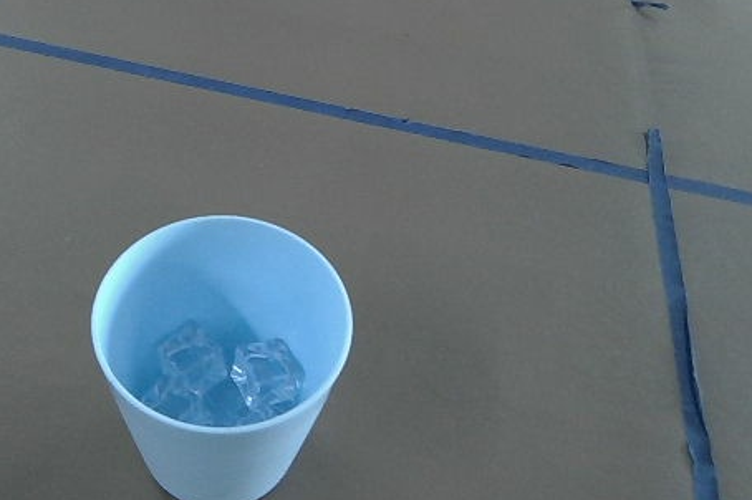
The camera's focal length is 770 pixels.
Question: Tell me the width of the cup in the real world. A rough figure will do. Don't use digits.
Answer: seven centimetres

